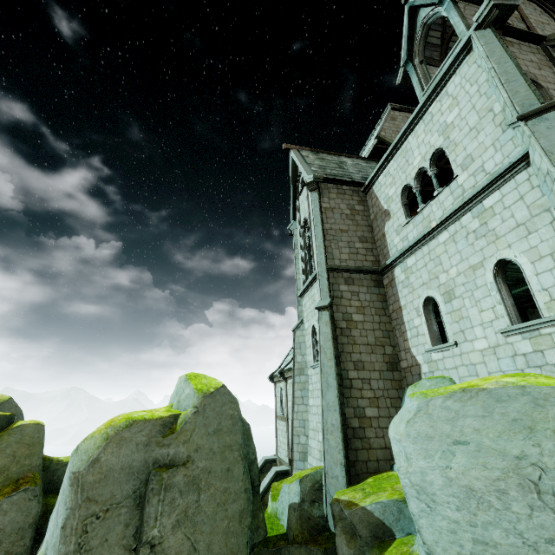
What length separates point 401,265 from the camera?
12523mm

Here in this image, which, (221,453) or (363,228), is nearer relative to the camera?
(221,453)

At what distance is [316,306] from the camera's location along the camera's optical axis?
40.6 feet

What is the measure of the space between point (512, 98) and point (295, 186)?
12673 mm

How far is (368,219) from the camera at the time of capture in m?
15.3

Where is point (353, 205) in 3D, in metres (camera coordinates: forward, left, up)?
(15.53, -4.25, 4.00)

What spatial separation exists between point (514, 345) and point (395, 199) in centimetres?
804

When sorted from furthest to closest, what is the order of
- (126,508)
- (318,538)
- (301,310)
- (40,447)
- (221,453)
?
(301,310) → (318,538) → (40,447) → (221,453) → (126,508)

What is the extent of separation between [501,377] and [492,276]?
2.99m

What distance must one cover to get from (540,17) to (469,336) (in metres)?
13.6

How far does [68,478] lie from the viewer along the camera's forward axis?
18.2 feet

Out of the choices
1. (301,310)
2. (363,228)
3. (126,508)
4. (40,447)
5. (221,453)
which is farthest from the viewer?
(301,310)

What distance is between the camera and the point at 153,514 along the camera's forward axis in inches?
227

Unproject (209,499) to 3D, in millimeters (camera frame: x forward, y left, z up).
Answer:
(6520, 1599, -5226)

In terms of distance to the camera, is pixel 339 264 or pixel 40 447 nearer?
pixel 40 447

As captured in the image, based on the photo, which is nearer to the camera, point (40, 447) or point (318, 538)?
point (40, 447)

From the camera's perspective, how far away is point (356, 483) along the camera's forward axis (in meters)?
9.44

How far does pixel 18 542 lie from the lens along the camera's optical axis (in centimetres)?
657

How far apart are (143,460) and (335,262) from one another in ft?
34.8

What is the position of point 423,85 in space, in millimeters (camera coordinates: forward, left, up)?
(12297, -6475, 8512)

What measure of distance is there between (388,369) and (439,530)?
6.94m

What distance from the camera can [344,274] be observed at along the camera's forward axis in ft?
44.3

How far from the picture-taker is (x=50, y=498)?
7812mm
